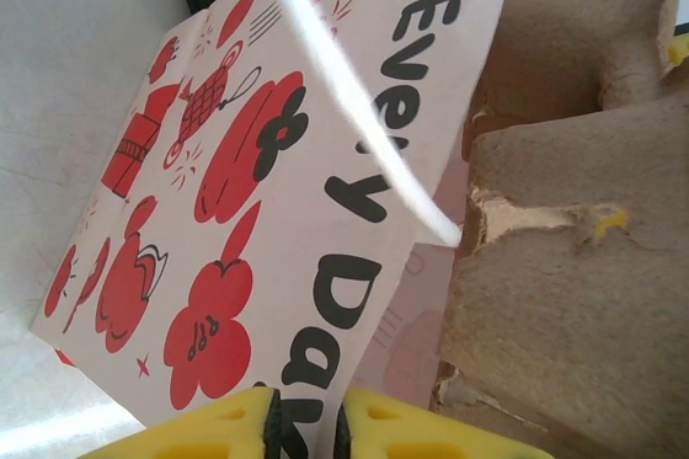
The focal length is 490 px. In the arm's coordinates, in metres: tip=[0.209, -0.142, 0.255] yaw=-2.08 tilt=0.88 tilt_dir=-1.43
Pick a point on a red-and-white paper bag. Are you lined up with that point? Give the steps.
Red-and-white paper bag: at (247, 177)
Where the gripper would land if lowered straight down: (302, 410)
Gap right in the picture ~ 0.025 m (as if seen from straight overhead; perspective puts the point's pixel left of the landing spot)
Gap up in the picture ~ 0.053 m
Picture right, in the arm's axes = (cos(yaw), sin(yaw)) = (cos(-2.08), sin(-2.08)) = (-0.487, -0.873)
Picture up, in the arm's axes = (-sin(yaw), cos(yaw)) = (0.873, -0.487)
Move = gap right * picture right + gap up * picture up = 0.025 * (-0.487, -0.873) + 0.053 * (0.873, -0.487) = (0.034, -0.048) m
New position = tip + move = (0.209, -0.142) + (0.034, -0.048) = (0.243, -0.190) m
Length of the move = sqrt(0.034**2 + (-0.048)**2) = 0.059 m
Lined up (within 0.02 m)? 0.059 >= 0.02, so no
